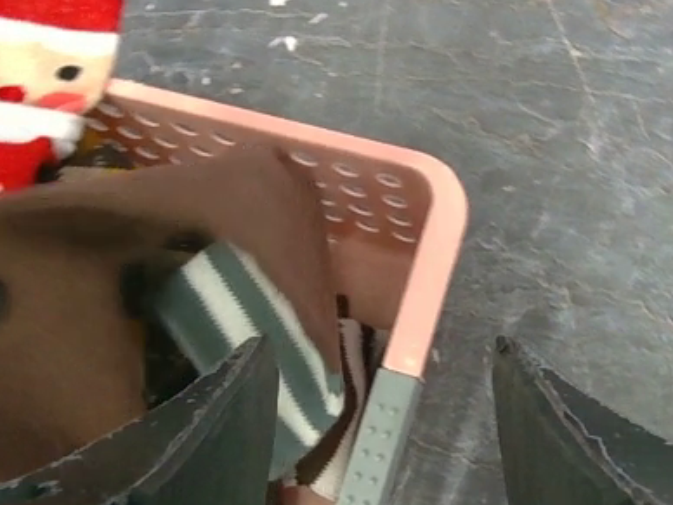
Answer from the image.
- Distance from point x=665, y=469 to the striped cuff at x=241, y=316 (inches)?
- 5.8 inches
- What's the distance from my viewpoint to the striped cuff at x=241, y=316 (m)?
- 0.212 metres
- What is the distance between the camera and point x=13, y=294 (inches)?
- 7.4 inches
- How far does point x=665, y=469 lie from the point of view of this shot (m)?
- 0.079 metres
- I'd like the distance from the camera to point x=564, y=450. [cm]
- 8.7 centimetres
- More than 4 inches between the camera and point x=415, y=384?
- yes
